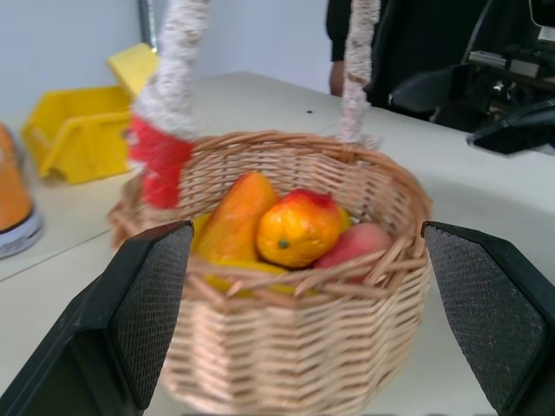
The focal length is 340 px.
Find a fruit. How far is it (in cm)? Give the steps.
Position in the image: (299, 229)
Edge pixels: (262, 256), (334, 203)
Size in the image = √((334 - 262)² + (256 - 203)²) = 89 px
Actual size ≈ 6.1 cm
Depth = focal length · actual size / size in the image = 340 · 6.1 / 89 = 23.3 cm
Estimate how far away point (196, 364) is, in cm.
16.9
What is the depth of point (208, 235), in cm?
24.5
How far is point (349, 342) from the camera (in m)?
0.164
